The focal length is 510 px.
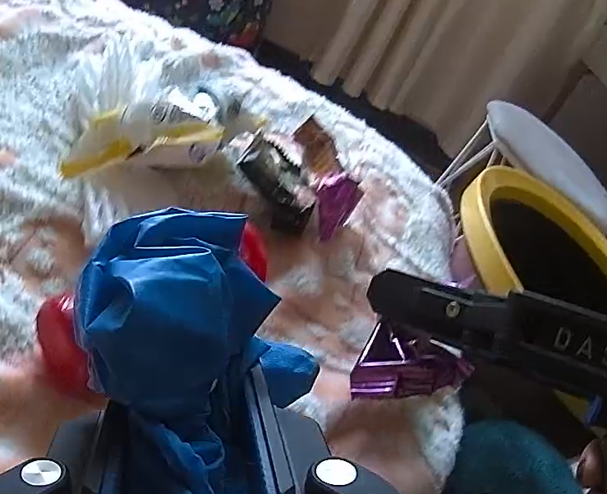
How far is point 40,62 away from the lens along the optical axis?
26.1 centimetres

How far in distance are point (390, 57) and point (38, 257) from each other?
132.1 cm

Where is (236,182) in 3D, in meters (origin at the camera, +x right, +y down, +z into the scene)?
(-0.033, -0.033, 0.256)

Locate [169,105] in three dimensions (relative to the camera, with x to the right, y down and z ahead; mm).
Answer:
(-53, -58, 196)

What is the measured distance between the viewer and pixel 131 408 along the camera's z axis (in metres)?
0.087

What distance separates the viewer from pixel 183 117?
19.1cm

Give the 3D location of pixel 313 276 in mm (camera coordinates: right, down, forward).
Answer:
(5, 14, 241)

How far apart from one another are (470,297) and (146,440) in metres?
0.123

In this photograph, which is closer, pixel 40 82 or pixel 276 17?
pixel 40 82

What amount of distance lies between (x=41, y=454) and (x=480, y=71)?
4.765 feet

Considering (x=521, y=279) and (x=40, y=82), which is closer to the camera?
(x=40, y=82)

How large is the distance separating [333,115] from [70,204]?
233mm

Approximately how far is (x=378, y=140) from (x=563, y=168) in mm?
648

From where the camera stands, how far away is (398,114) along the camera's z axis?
1.479 m

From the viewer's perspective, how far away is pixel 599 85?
4.175 feet

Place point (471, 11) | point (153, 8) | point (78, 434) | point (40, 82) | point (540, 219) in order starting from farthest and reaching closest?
1. point (471, 11)
2. point (153, 8)
3. point (540, 219)
4. point (40, 82)
5. point (78, 434)

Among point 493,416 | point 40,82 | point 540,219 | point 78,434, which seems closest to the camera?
point 78,434

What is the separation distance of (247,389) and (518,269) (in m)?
0.452

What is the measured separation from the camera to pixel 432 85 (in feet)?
4.611

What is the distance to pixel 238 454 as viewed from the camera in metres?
0.097

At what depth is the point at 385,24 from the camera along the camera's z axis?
1.254 meters

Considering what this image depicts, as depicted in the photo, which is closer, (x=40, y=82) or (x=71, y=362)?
(x=71, y=362)

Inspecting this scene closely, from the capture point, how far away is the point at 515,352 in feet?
0.462
